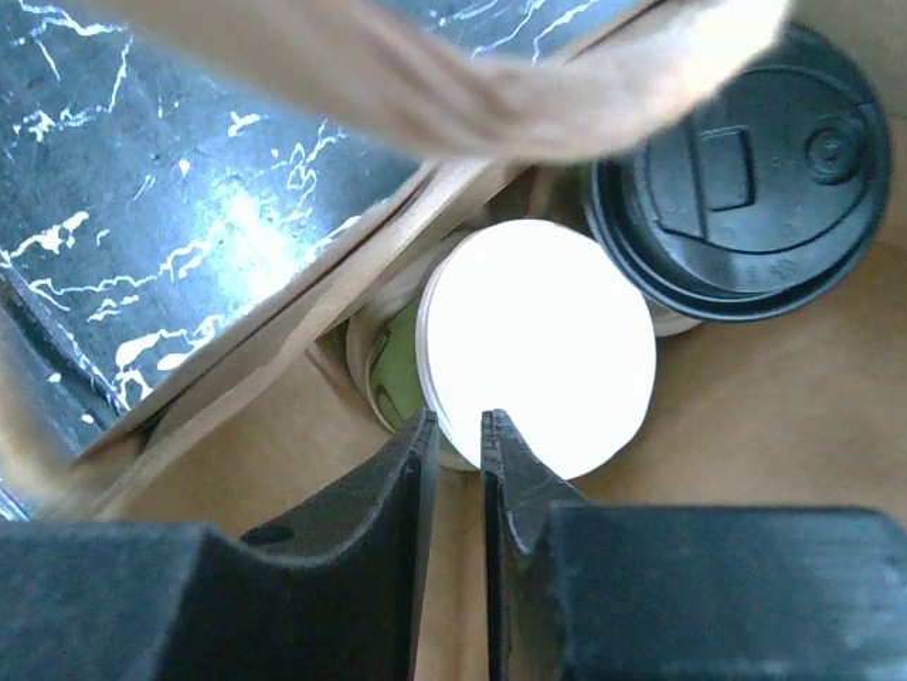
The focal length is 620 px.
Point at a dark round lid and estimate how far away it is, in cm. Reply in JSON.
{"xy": [734, 213], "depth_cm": 17.4}
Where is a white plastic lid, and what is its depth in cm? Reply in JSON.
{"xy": [533, 332], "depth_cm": 18.5}
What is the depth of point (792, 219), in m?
0.17
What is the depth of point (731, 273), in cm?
17.8
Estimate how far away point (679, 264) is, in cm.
17.9
